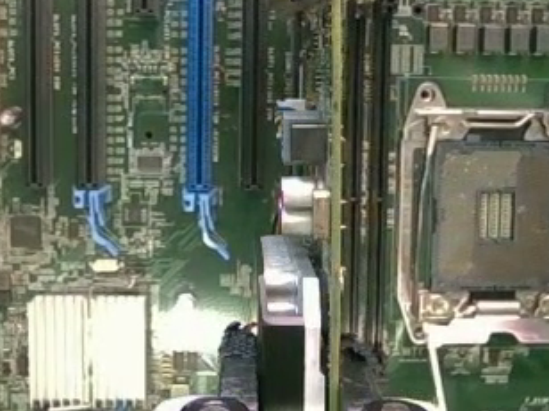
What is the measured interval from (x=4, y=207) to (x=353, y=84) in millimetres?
142

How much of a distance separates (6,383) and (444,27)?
0.720 ft

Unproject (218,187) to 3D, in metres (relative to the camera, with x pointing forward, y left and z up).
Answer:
(0.271, 0.022, 0.007)

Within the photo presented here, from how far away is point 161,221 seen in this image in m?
0.273

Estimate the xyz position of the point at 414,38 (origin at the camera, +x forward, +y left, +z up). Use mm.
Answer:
(266, -54, 65)

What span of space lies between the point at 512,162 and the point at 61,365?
0.631ft

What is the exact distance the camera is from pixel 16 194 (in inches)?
10.54

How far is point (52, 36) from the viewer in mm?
259

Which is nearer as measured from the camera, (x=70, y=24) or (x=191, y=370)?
(x=70, y=24)

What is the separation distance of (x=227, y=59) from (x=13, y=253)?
0.366 feet

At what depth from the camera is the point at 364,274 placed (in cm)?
28.0

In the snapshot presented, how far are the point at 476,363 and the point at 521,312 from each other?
28 mm

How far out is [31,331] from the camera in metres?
0.273

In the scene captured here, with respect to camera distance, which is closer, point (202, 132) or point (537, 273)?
point (202, 132)

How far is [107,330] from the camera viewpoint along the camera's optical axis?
0.275 metres

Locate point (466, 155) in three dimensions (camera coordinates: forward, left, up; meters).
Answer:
(0.274, -0.074, 0.020)

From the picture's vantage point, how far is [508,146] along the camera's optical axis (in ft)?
0.898

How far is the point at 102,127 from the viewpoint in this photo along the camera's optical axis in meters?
0.265

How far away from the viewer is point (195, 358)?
0.282 m

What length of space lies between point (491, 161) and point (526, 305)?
5.9 cm

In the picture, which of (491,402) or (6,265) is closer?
(6,265)
